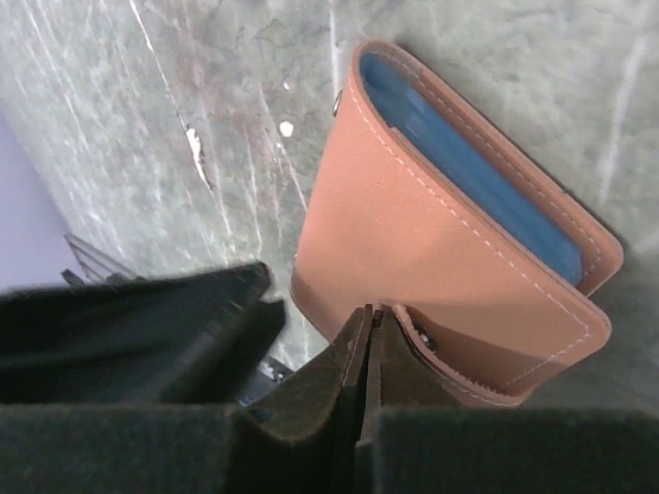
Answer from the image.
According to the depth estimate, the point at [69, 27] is 0.30 m from the camera.
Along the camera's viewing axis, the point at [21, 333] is 0.16 m out.
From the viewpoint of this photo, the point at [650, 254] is 0.09 m away.
